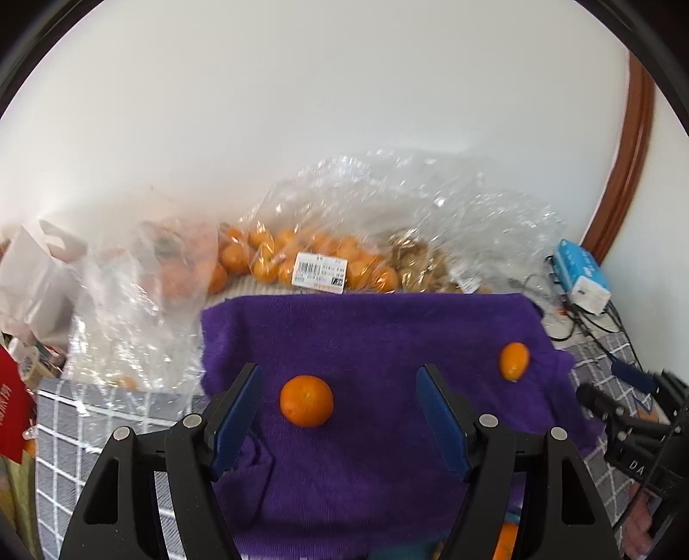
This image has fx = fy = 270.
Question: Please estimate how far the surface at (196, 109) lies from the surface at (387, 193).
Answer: It's about 0.266 metres.

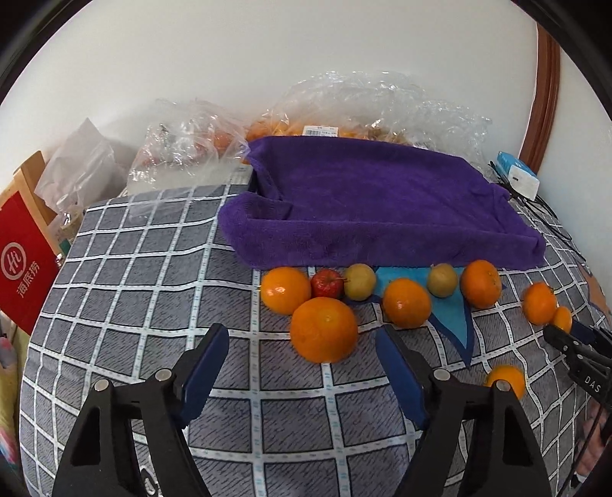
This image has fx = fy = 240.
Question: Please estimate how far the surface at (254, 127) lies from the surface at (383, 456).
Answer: It's about 0.448 metres.

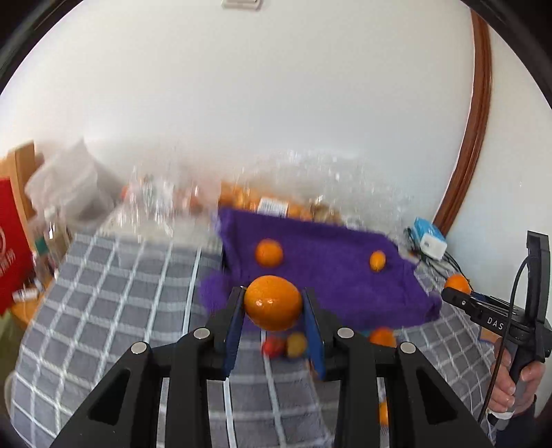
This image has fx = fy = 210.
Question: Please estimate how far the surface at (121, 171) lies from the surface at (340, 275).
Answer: It's about 0.571 metres.

